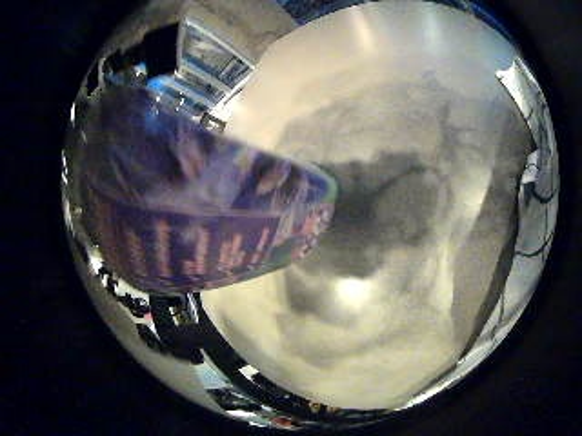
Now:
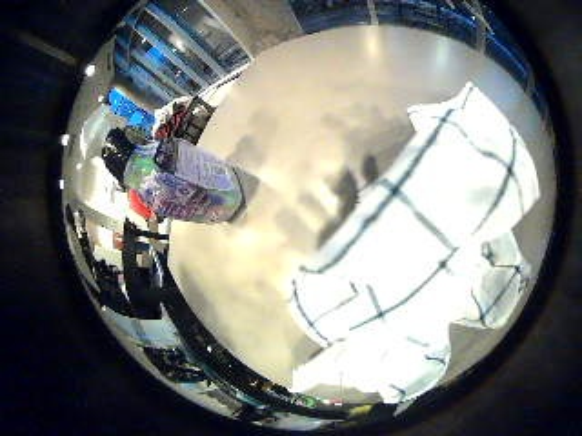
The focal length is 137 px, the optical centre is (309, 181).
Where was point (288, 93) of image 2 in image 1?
[342, 58]
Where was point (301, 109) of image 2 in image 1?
[380, 69]
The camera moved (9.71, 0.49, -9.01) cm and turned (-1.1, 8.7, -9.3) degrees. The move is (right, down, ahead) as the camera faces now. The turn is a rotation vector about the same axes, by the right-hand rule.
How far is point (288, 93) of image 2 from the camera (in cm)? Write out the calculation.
Match in image 1: (342, 58)
Lens distortion: too large to triangulate
Depth ≈ 24.6 cm
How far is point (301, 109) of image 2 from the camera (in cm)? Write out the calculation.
Match in image 1: (380, 69)
Lens distortion: too large to triangulate
Depth ≈ 21.6 cm
